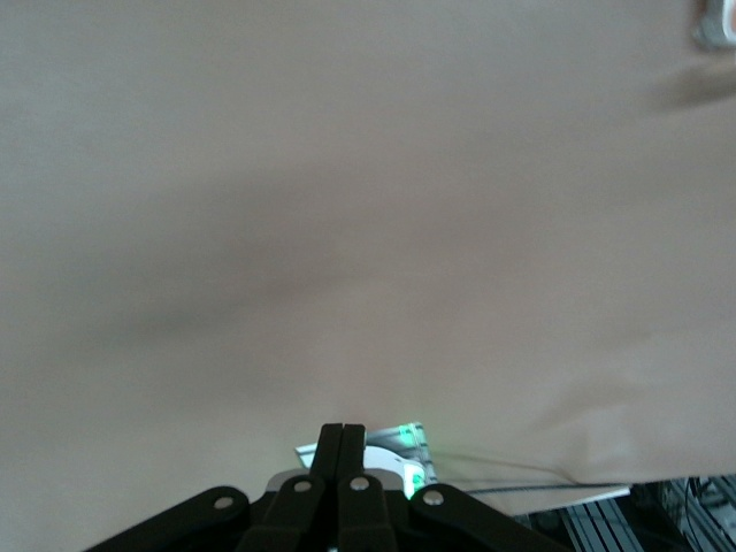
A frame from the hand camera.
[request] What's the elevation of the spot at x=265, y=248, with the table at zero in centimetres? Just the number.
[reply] 0.0
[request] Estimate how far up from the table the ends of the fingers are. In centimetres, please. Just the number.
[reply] 37.2
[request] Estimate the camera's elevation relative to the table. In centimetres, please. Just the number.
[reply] 49.2
